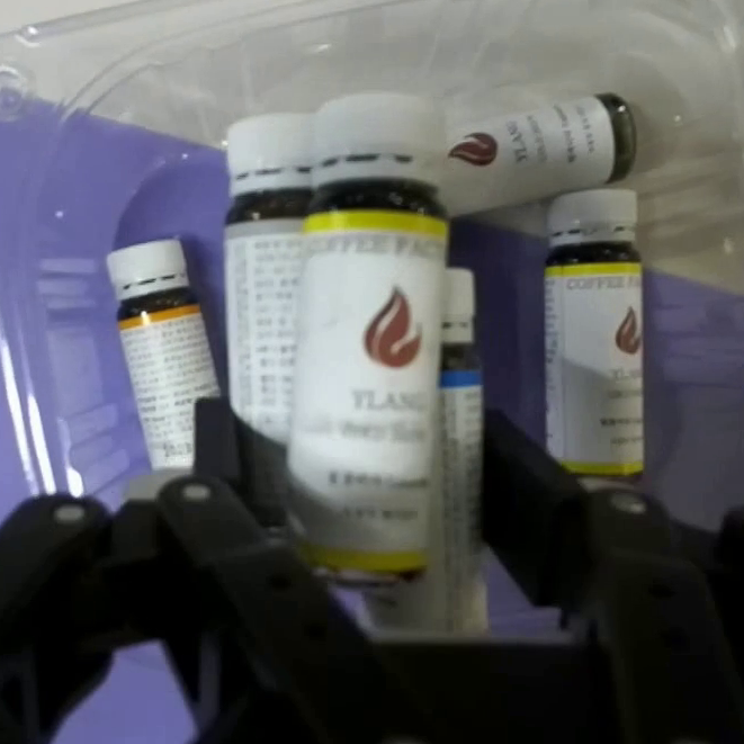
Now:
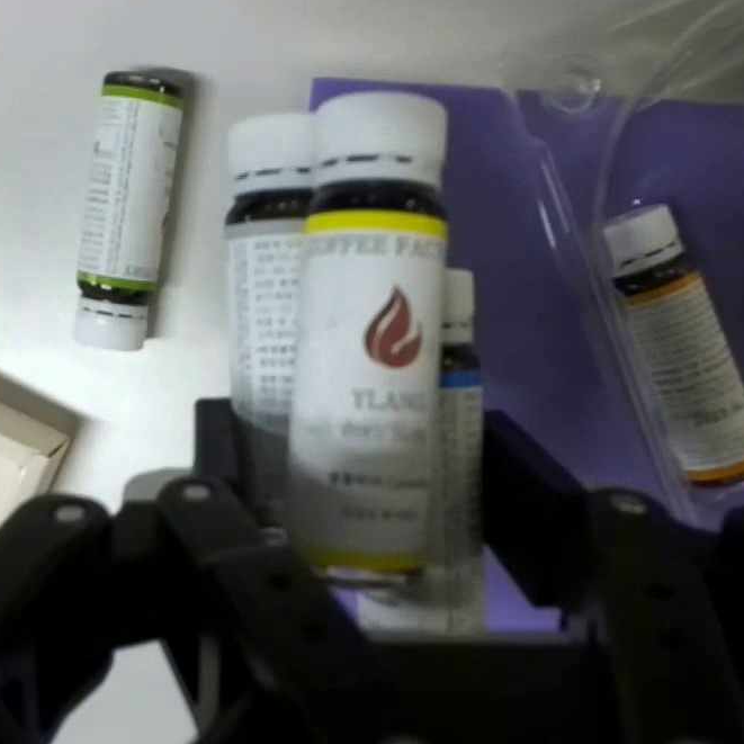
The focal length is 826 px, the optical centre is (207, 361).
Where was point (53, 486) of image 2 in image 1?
out of view
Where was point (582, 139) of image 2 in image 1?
[135, 168]
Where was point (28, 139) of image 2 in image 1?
out of view
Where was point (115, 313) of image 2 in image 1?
out of view
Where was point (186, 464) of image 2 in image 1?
out of view
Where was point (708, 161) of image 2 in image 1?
hidden
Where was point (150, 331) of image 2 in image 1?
out of view
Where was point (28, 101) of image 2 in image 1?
out of view
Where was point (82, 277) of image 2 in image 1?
out of view
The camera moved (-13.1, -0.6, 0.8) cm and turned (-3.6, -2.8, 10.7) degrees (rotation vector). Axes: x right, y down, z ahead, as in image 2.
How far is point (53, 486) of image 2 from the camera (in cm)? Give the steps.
Match in image 1: out of view, so can't triangulate
Estimated depth ≈ 27.4 cm
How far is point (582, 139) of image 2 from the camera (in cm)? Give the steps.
Match in image 1: (135, 168)
Lens distortion: small
With the camera's turn undone = (135, 168) rotated by (3.6, 2.8, -10.7) degrees = (135, 127)
Parallax in x = 135 − 582 = -447 px
Pixels from centre = 135 − 207 = -72 px
Depth = (focal length × move right − pixels from centre × move ahead) / parallax = (826 × (-13.1) − (-72) × 0.8) / (-447) = (-10820.6 − (-57.6)) / (-447) = -10763 / (-447) = 24.1 cm
